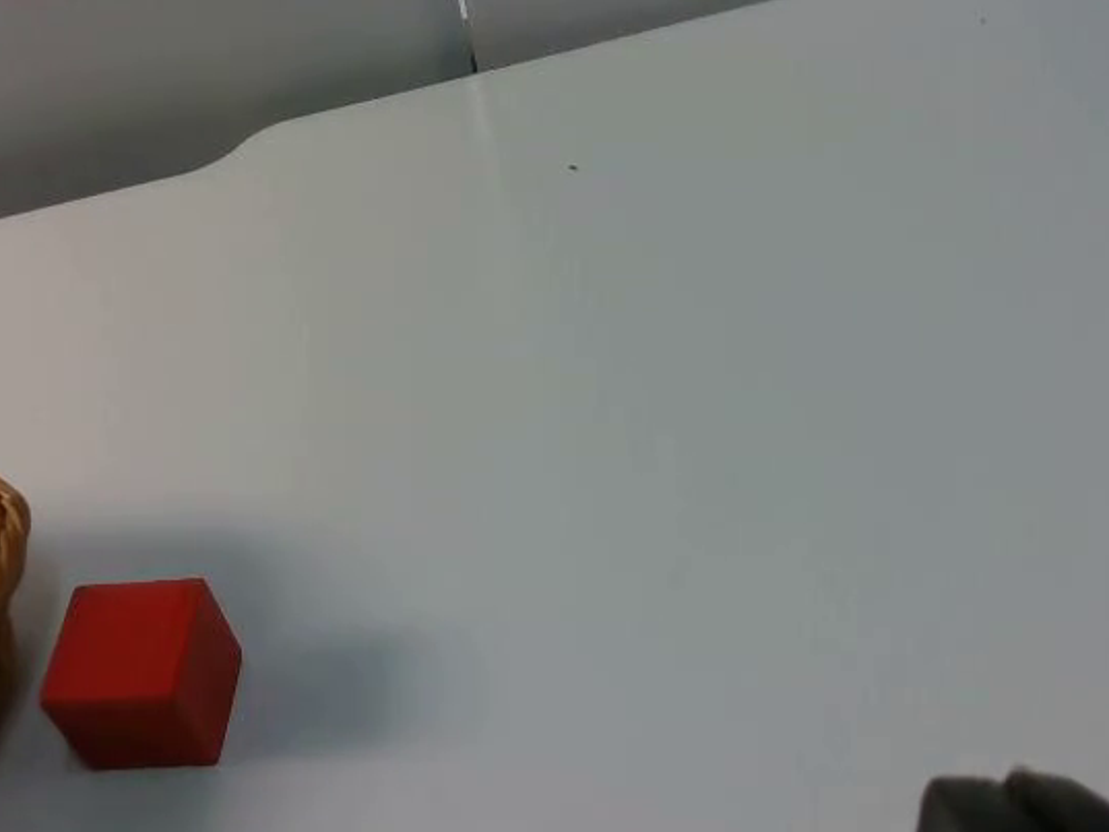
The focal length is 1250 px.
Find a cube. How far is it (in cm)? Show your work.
Location: (141, 672)
Opposite edges: (46, 674), (238, 674)
Apparent span = 238 - 46 = 192 px
Real span ≈ 6.9 cm
Distance from the camera = focal length × real span / apparent span = 1250 × 6.9 / 192 = 44.9 cm
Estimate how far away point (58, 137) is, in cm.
78.3
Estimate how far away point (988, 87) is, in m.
0.670
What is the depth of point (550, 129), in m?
0.705
